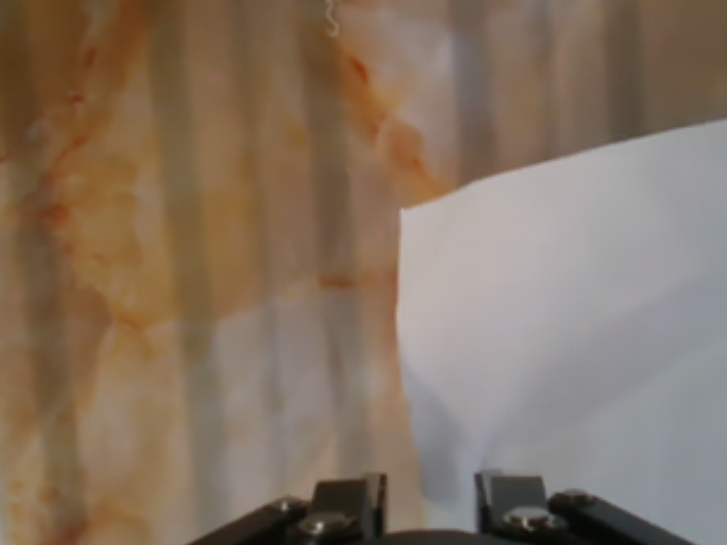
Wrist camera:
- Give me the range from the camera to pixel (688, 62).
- approx. 0.270 m
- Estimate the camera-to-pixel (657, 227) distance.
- approx. 0.277 m
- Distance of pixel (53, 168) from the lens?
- approx. 0.288 m
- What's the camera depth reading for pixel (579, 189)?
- approx. 0.276 m
